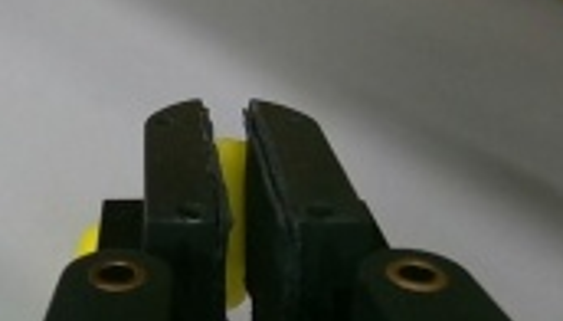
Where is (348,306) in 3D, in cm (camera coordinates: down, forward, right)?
(1.6, 8.1, 0.7)

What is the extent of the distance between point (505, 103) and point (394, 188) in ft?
0.107

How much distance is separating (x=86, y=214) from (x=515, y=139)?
9.8 cm

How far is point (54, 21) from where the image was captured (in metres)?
0.191

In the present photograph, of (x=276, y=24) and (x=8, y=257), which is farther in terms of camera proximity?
(x=276, y=24)

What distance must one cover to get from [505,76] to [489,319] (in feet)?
0.372

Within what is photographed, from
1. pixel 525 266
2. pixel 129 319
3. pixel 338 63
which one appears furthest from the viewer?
pixel 338 63

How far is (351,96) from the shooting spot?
0.173 m

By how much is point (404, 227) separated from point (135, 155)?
2.50 inches

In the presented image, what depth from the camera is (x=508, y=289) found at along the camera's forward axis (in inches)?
5.94

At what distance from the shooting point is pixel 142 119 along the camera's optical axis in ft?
0.572

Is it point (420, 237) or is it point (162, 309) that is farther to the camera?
point (420, 237)

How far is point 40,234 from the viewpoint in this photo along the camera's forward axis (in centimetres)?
16.2

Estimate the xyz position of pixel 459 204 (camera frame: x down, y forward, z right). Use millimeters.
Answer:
(9, 159, 37)

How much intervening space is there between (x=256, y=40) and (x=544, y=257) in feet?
0.268

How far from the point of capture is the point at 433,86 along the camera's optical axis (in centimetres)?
17.3

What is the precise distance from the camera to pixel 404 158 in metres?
0.165

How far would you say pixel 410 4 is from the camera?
0.604 ft

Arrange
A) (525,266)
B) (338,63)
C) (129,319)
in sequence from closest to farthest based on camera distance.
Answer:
(129,319) → (525,266) → (338,63)

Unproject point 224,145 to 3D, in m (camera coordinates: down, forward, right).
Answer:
(-0.002, 0.103, -0.008)

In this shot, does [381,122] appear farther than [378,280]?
Yes

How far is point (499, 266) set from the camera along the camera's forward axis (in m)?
0.153
